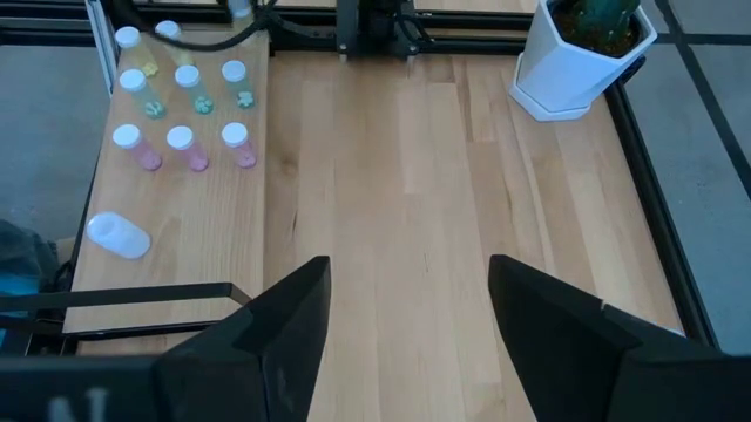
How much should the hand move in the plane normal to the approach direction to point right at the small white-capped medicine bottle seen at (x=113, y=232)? To center the small white-capped medicine bottle seen at (x=113, y=232) on the tool axis, the gripper moves 26.2 cm to the left and 9.3 cm down.
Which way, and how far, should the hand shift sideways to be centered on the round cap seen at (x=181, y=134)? The side offset from the fingertips to the round cap seen at (x=181, y=134) works out to 21.6 cm to the left.
